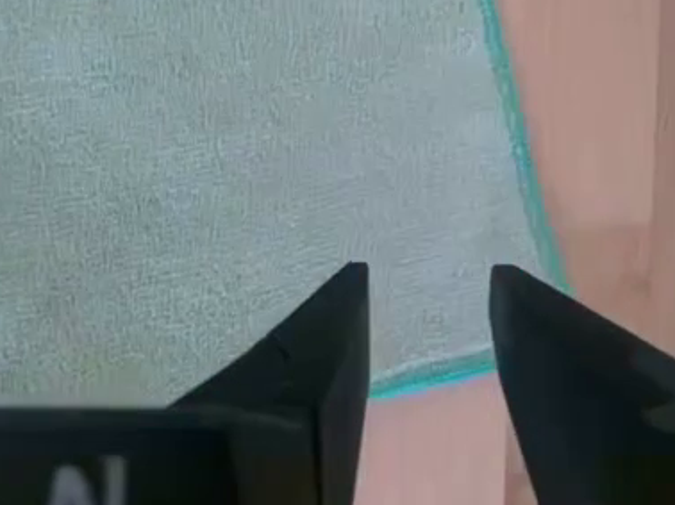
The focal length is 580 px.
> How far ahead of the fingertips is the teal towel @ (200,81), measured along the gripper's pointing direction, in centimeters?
about 8.8 cm
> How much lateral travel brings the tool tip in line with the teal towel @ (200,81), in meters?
left 0.062 m
